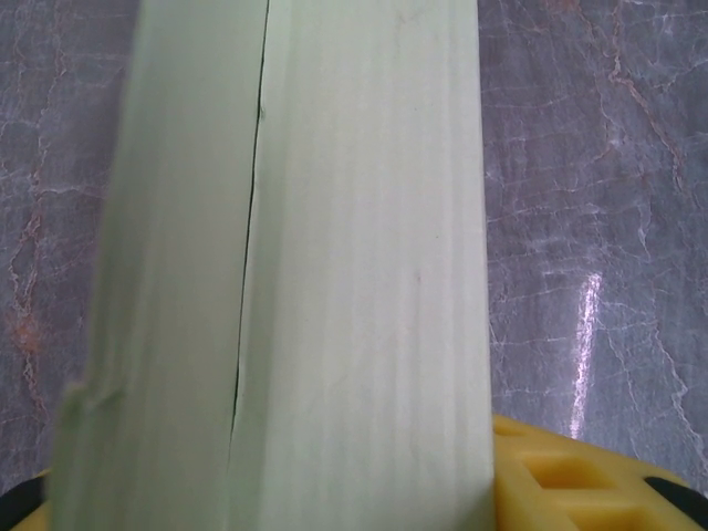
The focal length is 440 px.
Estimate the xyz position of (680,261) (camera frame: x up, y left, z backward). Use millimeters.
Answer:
(2, -135, -175)

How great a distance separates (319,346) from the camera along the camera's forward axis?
6.6 centimetres

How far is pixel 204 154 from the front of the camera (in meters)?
0.073

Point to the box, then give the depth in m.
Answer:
[365,278], 0.069 m

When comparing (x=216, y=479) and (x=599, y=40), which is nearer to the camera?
(x=216, y=479)

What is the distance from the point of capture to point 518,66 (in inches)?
7.96

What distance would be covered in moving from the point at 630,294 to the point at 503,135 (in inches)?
3.32

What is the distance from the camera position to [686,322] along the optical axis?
16.9 centimetres

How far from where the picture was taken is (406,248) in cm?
7.1

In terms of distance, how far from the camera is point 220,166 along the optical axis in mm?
72

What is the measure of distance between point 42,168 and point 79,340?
0.264 feet

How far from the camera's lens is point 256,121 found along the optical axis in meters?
0.074

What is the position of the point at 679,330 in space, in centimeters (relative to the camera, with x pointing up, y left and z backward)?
(-2.5, -12.9, -16.8)

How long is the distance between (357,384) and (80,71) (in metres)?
0.218

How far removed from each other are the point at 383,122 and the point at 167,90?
0.039m

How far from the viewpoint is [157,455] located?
61 mm

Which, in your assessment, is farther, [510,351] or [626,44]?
[626,44]

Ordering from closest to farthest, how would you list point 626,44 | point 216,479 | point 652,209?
point 216,479
point 652,209
point 626,44
